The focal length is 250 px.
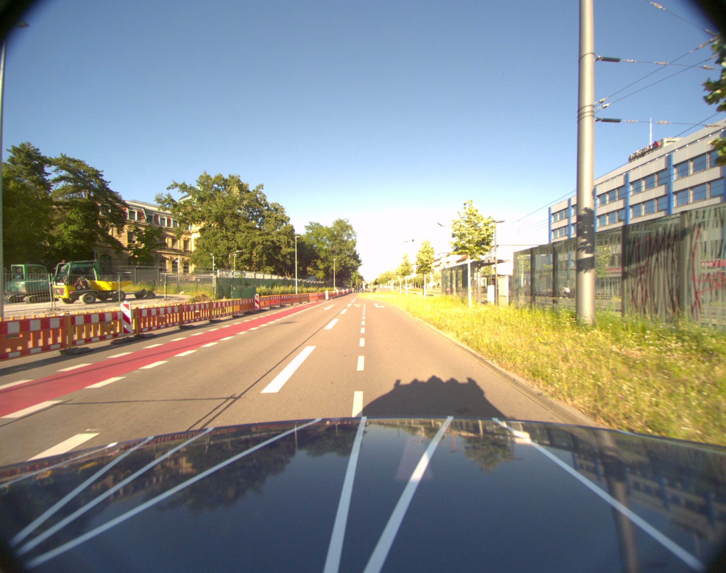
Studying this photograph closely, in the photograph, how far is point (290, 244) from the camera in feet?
160

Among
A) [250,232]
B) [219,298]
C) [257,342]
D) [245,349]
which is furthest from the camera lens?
[250,232]

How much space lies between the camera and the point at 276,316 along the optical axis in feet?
54.1

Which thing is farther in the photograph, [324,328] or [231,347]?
[324,328]

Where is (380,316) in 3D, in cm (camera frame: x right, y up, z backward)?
(93, -153, -1444)

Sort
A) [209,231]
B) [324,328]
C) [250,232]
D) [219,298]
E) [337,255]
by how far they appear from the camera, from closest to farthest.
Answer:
1. [324,328]
2. [219,298]
3. [209,231]
4. [250,232]
5. [337,255]

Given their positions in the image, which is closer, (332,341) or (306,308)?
(332,341)

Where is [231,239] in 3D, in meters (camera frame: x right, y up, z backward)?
(-23.49, 8.82, -45.00)

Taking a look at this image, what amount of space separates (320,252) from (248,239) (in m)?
31.5

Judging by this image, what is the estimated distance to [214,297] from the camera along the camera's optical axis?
20.9 meters

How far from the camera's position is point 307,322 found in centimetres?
1272

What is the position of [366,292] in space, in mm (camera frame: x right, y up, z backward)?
(361, -554, -47413)

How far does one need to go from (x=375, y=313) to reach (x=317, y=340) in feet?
26.8

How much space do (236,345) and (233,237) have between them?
143 ft

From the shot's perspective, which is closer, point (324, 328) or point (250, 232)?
point (324, 328)

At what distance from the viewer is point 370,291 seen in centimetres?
4800

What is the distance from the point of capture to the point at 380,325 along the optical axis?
10963mm

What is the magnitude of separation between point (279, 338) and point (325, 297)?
26265 millimetres

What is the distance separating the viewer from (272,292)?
29.5m

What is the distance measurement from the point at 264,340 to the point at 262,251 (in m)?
38.0

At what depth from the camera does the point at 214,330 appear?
1114 centimetres

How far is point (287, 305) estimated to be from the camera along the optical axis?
2667 cm

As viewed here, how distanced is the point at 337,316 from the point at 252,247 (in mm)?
35151
